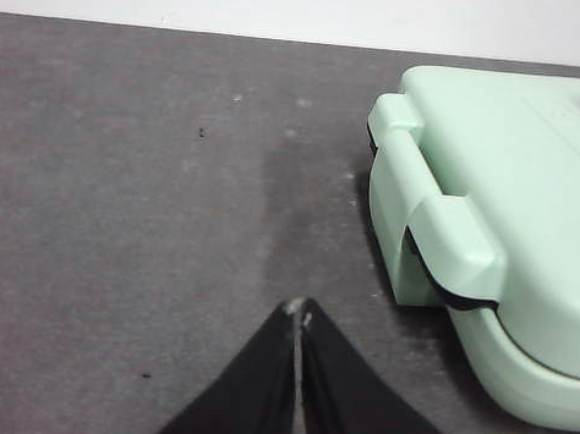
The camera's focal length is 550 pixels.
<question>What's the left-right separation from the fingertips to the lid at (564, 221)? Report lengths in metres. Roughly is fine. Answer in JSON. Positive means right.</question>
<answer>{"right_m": 0.11}</answer>
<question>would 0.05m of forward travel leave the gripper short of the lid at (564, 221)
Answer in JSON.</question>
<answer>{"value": true}</answer>
